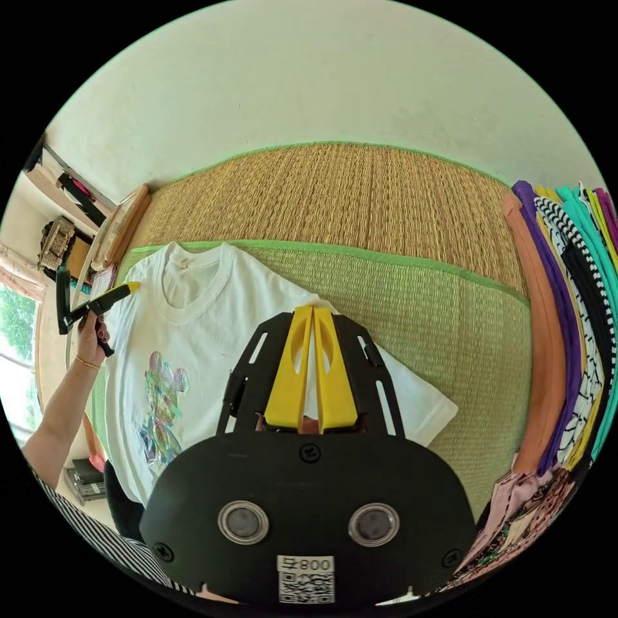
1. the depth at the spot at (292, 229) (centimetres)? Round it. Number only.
25
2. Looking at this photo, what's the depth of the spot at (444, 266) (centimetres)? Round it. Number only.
19
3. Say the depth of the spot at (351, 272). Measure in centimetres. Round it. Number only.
22
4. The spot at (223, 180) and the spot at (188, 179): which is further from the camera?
spot at (188, 179)
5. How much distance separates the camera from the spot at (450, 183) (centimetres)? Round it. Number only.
21
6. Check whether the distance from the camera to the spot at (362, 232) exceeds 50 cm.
Nope
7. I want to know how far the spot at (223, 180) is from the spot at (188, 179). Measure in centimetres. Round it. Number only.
22
